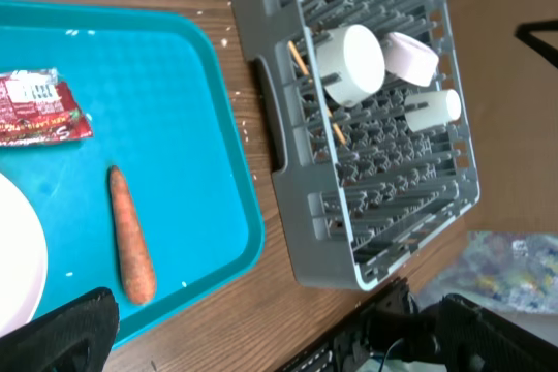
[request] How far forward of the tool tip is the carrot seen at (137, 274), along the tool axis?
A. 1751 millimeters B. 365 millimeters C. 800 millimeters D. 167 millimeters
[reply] D
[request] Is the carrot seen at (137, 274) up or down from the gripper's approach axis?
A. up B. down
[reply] B
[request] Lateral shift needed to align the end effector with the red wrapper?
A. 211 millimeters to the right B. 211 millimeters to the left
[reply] B
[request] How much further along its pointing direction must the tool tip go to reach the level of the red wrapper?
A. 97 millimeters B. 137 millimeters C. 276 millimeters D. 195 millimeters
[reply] D
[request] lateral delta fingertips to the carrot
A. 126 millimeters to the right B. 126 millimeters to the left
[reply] B
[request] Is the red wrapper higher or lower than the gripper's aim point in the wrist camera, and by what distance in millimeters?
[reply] 11 millimeters up.
